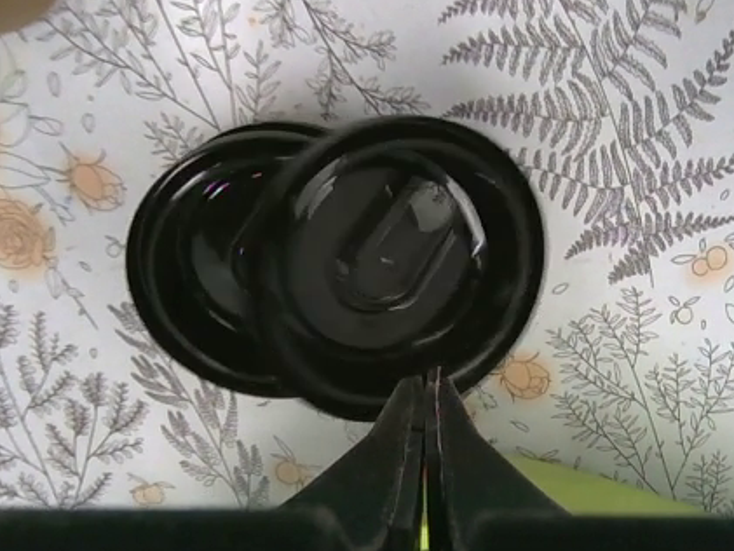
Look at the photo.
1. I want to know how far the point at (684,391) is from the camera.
about 0.258 metres
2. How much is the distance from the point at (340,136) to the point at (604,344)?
about 0.137 metres
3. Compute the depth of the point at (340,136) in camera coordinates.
about 0.181 metres
